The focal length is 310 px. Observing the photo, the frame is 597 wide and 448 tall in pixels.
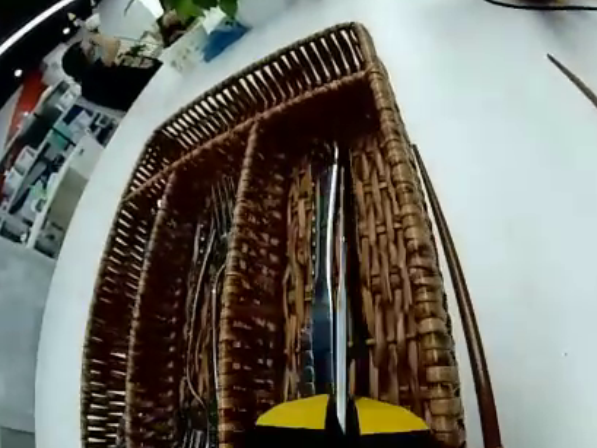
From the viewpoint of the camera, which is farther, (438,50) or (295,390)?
(438,50)

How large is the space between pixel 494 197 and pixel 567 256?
48 mm

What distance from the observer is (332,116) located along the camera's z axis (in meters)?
0.18

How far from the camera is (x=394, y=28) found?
27.8 cm

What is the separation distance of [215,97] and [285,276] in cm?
20.1

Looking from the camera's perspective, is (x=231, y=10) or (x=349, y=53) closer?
(x=349, y=53)

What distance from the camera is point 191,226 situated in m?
0.23

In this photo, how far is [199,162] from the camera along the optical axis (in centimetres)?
22.0

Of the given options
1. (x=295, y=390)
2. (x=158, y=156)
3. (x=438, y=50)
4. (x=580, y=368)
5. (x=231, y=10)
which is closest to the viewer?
(x=580, y=368)

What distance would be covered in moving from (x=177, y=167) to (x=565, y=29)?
350 millimetres

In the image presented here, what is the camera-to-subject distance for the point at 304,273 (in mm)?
160

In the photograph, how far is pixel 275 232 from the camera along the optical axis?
0.560 feet

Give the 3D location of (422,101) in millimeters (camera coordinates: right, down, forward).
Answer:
(85, -89, 194)

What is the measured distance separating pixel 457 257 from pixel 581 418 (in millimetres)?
95

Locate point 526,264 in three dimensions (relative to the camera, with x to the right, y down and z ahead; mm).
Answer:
(99, 17, 107)

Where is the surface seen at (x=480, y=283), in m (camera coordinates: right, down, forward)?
(0.080, 0.026, 0.116)

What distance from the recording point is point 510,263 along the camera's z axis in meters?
0.11

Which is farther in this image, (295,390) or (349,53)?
(349,53)

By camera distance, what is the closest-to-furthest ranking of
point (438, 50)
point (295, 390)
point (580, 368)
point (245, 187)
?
point (580, 368)
point (295, 390)
point (245, 187)
point (438, 50)

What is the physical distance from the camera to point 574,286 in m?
0.09

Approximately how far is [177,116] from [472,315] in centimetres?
31.3

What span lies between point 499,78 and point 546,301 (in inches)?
6.27

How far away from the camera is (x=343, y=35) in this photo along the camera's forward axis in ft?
0.70
